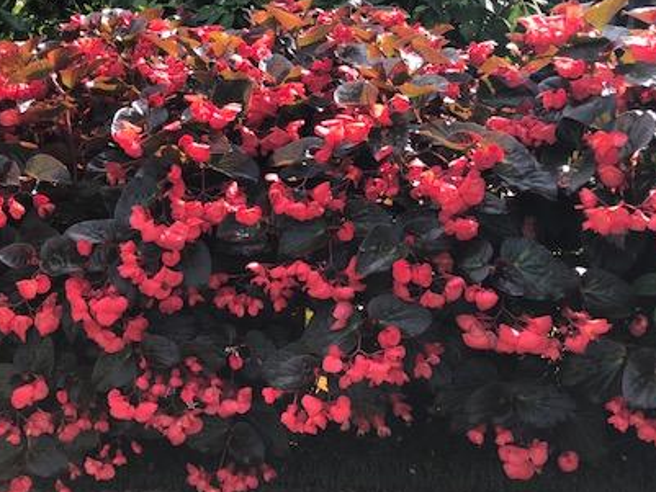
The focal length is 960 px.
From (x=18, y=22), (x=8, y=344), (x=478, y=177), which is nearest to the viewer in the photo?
(x=478, y=177)

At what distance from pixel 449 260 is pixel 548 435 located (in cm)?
47

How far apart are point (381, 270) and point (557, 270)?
1.07 feet

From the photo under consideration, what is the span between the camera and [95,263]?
1859 millimetres

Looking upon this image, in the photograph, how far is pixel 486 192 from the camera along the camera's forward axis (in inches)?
75.0

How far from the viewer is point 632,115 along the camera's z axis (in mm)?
1872

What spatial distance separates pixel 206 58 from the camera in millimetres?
2139

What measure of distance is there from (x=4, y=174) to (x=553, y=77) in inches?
45.9

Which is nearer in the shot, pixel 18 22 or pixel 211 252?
pixel 211 252

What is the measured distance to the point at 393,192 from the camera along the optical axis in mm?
1880

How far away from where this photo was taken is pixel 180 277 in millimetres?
1813

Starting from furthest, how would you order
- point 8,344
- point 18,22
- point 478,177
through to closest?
point 18,22
point 8,344
point 478,177

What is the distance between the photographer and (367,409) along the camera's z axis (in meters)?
1.94

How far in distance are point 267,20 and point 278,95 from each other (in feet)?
1.89

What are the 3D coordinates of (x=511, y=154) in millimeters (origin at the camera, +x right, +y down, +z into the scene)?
(352, -177, 1877)

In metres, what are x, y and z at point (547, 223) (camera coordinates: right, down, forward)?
(0.45, -0.05, 2.04)

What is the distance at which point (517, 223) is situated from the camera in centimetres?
200

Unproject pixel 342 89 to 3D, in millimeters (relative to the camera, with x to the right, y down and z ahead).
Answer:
(30, -317, 1936)

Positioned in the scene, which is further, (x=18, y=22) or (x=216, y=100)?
(x=18, y=22)

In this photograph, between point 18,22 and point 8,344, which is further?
point 18,22

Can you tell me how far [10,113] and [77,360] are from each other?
55 centimetres

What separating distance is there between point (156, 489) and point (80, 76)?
95cm

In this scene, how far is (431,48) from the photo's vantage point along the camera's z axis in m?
2.12
